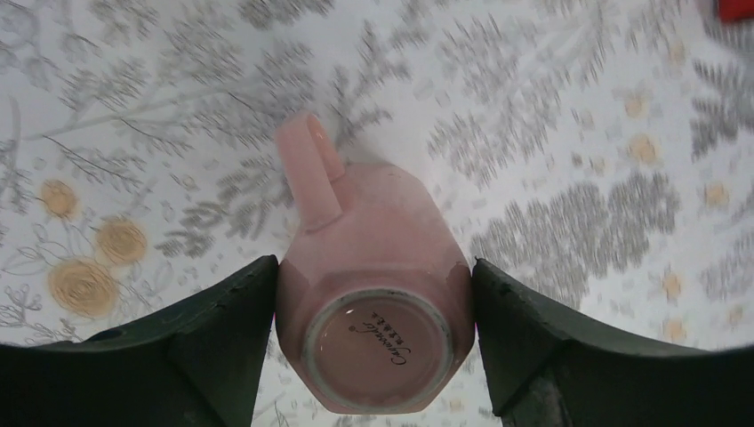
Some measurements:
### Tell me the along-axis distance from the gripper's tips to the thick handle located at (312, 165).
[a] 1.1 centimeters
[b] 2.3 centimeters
[b] 2.3 centimeters

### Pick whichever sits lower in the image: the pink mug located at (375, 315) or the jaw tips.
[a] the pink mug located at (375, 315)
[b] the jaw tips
[a] the pink mug located at (375, 315)

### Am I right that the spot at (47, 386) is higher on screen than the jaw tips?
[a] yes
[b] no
[b] no

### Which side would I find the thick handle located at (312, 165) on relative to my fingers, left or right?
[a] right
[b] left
[b] left

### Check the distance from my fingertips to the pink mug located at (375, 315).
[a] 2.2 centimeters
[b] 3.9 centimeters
[b] 3.9 centimeters

